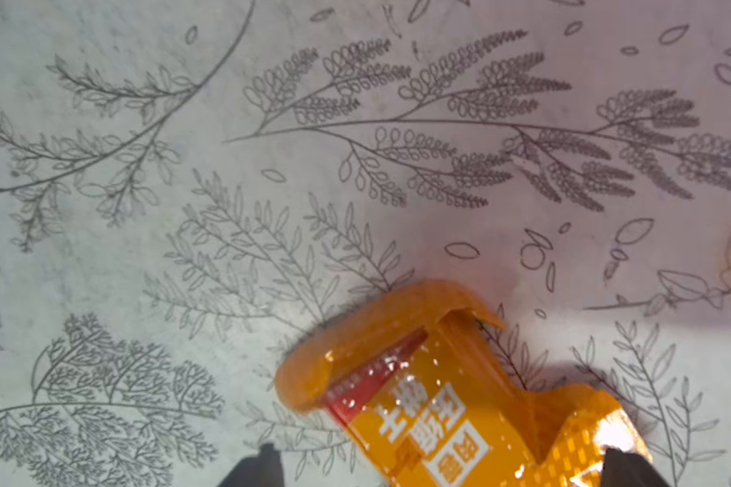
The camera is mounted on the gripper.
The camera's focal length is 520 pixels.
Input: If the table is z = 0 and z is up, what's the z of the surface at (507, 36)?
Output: Approx. 0.0 in
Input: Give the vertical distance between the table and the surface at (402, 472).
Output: Approx. 0.6 in
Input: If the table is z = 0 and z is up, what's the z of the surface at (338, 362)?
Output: Approx. 0.7 in
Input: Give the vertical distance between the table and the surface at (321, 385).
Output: Approx. 0.7 in
